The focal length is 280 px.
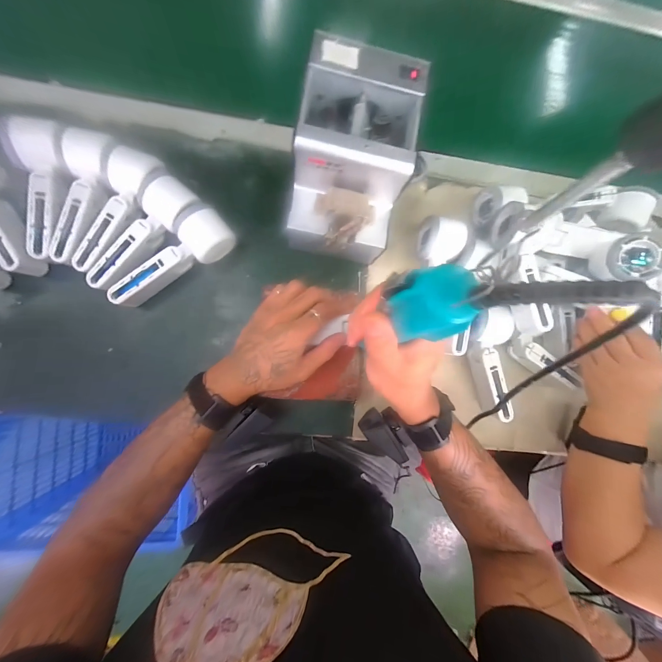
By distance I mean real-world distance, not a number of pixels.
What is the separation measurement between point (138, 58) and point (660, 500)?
1.419m

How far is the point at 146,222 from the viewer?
34.1 centimetres

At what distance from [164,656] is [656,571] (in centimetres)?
48.4

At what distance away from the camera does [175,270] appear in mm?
354

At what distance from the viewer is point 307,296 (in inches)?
12.75

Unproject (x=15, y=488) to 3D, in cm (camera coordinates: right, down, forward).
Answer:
(-73.1, 36.5, 65.3)

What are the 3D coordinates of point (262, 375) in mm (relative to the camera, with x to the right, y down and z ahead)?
(-75, 49, 308)

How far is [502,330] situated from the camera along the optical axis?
38.9 cm

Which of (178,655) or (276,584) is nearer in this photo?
(178,655)

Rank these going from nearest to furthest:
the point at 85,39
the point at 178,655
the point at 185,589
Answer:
1. the point at 178,655
2. the point at 185,589
3. the point at 85,39

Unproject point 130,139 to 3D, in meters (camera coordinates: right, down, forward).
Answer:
(-0.262, -0.249, 0.367)

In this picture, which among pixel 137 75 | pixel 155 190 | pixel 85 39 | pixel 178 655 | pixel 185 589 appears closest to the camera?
pixel 178 655

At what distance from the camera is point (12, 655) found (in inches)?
8.18

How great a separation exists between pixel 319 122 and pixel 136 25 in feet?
2.522

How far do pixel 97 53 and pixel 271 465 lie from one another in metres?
1.007

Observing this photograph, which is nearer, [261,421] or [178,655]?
[178,655]

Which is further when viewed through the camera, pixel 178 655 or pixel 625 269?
pixel 625 269

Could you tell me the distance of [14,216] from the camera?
12.89 inches

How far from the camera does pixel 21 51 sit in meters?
0.532

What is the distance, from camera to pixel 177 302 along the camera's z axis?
1.358 feet

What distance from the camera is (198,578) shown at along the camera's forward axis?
0.262 metres

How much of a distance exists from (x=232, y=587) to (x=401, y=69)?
0.513 meters

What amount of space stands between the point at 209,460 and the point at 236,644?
33.3cm
